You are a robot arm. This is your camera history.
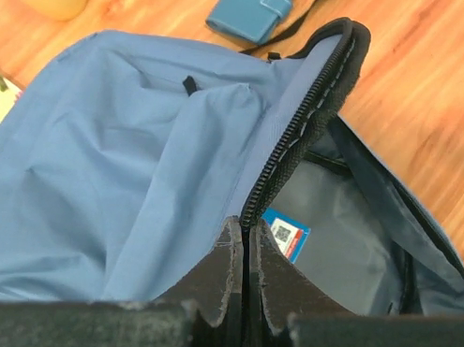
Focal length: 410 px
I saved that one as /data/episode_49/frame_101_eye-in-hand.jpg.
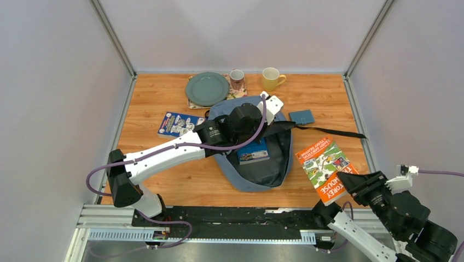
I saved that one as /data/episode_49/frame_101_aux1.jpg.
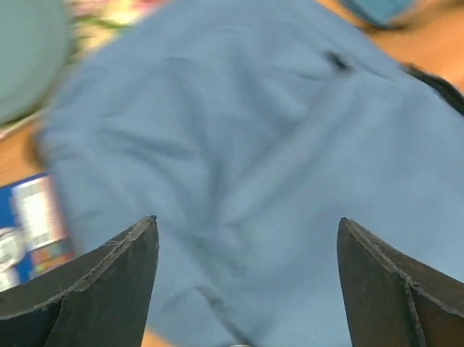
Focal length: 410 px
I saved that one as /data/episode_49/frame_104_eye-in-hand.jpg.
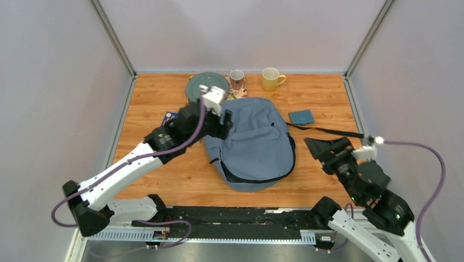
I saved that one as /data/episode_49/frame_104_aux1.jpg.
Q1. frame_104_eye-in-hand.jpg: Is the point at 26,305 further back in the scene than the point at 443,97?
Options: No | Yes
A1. No

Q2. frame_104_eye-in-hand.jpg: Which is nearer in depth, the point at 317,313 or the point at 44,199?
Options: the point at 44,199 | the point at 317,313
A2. the point at 317,313

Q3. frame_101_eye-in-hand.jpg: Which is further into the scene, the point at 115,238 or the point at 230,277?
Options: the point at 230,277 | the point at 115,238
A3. the point at 115,238

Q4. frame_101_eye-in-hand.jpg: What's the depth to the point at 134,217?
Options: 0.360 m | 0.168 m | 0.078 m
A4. 0.360 m

